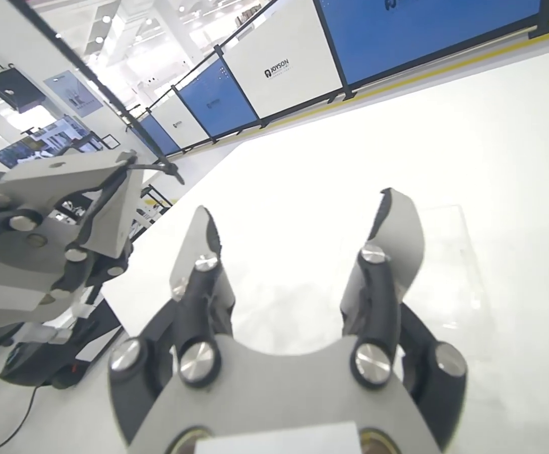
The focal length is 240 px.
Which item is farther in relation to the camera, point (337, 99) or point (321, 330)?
point (337, 99)

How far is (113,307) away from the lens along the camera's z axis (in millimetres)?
443

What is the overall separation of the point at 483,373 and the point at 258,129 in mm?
3137

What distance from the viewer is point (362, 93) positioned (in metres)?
1.97

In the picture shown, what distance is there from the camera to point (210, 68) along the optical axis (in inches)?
104.51

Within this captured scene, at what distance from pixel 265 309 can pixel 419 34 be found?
2363mm

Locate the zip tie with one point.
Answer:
(168,170)

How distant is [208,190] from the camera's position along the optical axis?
2.030 ft

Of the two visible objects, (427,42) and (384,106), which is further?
(427,42)

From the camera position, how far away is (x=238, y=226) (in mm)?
413

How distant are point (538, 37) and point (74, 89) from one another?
18.796 feet

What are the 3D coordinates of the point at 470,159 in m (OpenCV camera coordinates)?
(0.226, -0.078, 0.235)

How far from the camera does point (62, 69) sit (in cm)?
373.2

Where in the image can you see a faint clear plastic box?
[451, 261]

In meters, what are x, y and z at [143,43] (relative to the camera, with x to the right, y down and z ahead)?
(-3.179, -4.537, 5.474)

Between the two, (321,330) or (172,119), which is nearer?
(321,330)

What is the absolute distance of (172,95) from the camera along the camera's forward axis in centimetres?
327.5

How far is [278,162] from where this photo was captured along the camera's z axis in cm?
49.5

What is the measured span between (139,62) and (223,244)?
24.218ft
